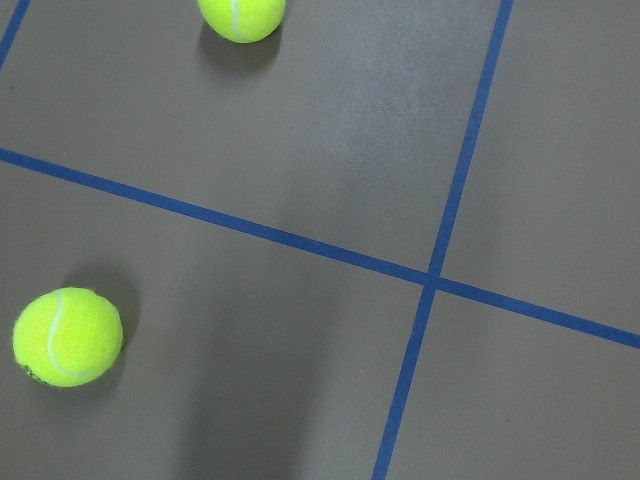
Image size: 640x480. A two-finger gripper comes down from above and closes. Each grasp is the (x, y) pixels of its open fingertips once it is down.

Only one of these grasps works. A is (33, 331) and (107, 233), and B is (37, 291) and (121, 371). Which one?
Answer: B

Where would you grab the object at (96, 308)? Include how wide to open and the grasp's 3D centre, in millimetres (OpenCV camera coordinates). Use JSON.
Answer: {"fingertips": [[71, 273], [78, 400]], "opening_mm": 89, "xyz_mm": [-174, 69, 326]}

